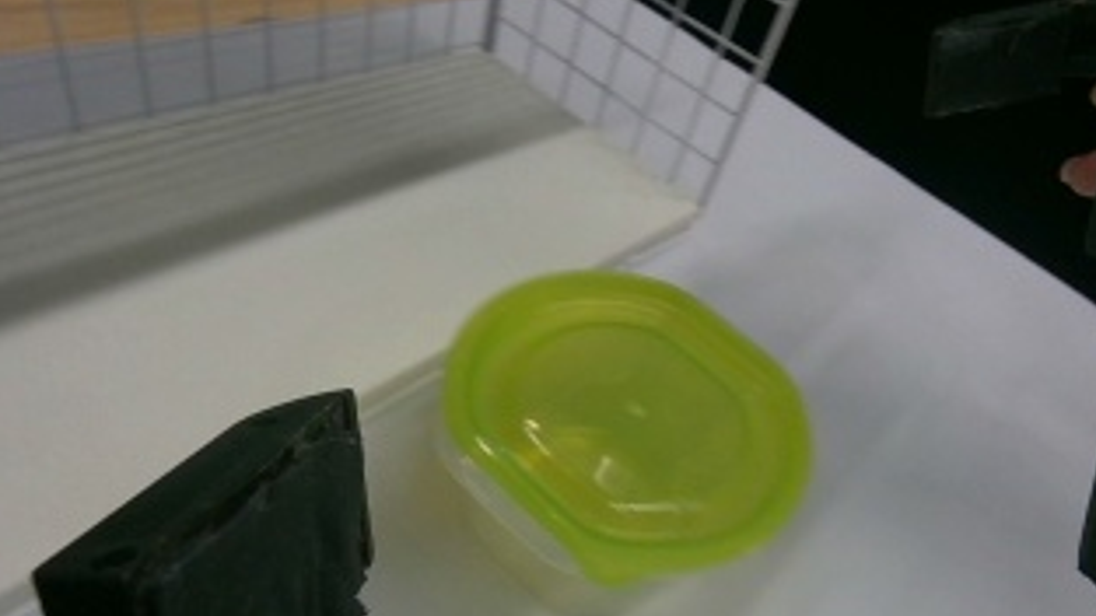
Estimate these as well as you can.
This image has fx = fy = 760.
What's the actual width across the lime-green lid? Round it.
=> 10 cm
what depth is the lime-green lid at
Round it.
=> 22 cm
